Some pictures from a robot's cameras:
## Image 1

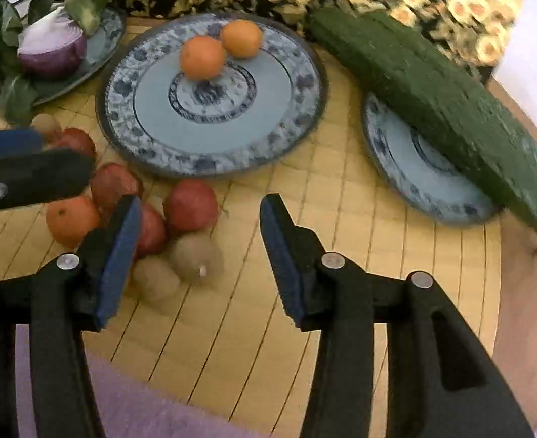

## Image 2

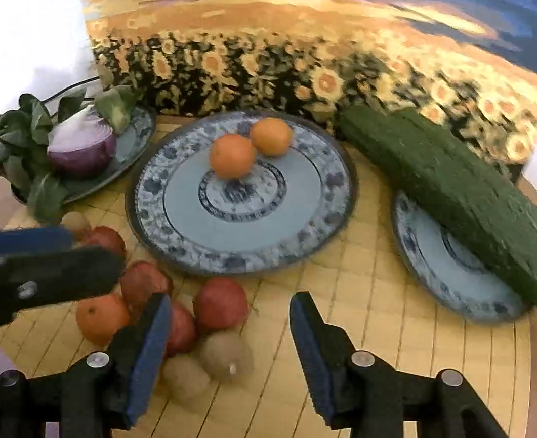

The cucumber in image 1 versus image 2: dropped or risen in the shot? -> risen
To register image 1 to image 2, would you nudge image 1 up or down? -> down
